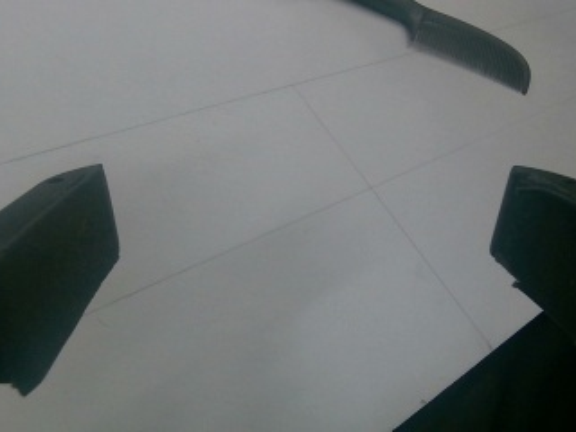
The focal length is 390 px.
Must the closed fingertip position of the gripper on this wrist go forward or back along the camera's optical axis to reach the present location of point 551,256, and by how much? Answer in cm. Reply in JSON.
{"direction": "back", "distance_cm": 3.3}

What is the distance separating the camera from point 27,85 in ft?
0.727

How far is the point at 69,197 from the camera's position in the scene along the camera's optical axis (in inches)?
2.81

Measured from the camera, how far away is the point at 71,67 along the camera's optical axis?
0.772 ft

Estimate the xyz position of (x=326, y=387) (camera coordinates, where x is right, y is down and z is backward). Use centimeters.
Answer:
(1.7, 7.7, -17.4)

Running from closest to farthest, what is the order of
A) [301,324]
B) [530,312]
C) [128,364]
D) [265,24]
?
[128,364], [301,324], [530,312], [265,24]

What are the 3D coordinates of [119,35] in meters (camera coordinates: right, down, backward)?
(-0.113, -0.122, -0.259)

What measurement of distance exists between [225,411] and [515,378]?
0.144 metres

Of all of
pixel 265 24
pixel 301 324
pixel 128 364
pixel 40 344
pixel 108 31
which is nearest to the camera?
pixel 40 344

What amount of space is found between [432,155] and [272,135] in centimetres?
10.9

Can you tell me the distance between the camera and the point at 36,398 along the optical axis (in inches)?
5.83

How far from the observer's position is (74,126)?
21.4 cm

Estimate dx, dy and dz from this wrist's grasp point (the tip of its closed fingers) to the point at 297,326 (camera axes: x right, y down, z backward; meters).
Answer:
(0.002, 0.057, -0.078)

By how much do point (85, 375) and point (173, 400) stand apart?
3.7 cm

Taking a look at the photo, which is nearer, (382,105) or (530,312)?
(530,312)

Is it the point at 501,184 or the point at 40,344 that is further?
the point at 501,184

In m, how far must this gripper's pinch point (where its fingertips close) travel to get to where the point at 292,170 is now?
0.127

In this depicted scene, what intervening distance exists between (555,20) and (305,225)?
37.6 cm

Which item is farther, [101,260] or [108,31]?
[108,31]

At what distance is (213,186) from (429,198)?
132 mm

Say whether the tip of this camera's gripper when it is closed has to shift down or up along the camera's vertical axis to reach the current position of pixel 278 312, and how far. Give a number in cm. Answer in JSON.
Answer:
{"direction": "down", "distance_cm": 5.1}

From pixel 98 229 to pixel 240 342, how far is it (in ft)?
0.364

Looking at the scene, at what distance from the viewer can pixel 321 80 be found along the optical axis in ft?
0.913

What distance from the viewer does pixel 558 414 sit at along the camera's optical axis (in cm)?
19.0

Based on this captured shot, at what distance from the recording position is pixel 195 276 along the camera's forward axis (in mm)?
187

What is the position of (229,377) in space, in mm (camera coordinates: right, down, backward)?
(-25, 70, -168)

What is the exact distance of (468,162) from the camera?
268mm
